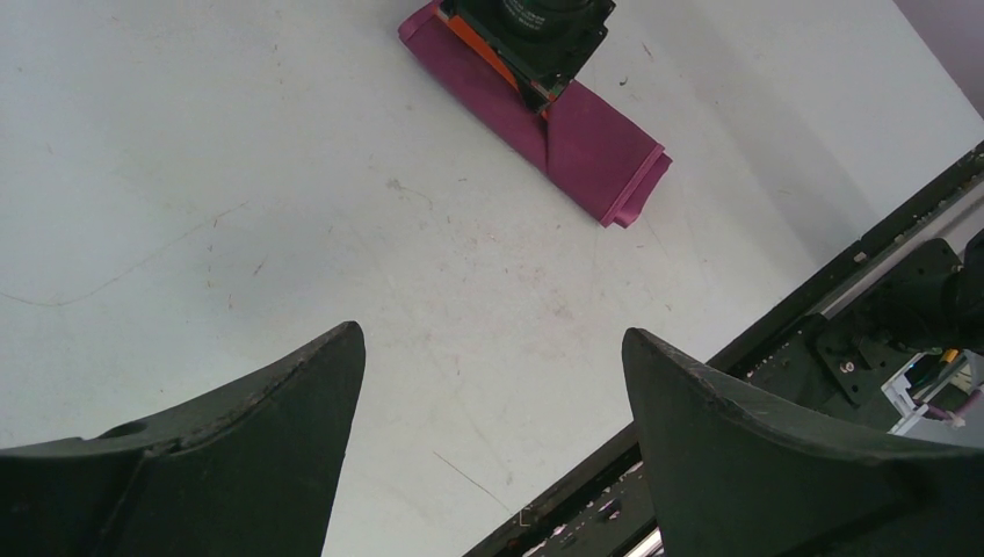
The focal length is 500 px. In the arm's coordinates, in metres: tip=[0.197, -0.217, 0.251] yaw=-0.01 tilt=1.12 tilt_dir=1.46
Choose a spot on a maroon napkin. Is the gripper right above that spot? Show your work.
Maroon napkin: at (599, 157)
Spot straight below the gripper: (430, 375)
Error right in the image ≈ 0.136 m
Error up in the image ≈ 0.181 m
Image right, in the arm's axes = (cos(yaw), sin(yaw)) = (cos(-0.01), sin(-0.01)) = (1.000, -0.010)
Image up, in the arm's axes = (-sin(yaw), cos(yaw)) = (0.010, 1.000)
Move = error right · image right + error up · image up = 0.136 · (1.000, -0.010) + 0.181 · (0.010, 1.000) = (0.138, 0.180) m
Target = tip + move = (0.197, -0.217) + (0.138, 0.180) = (0.335, -0.037) m
Length of the move = √(0.138² + 0.180²) = 0.227 m
Lined up (within 0.02 m)? 0.227 ≥ 0.02, so no
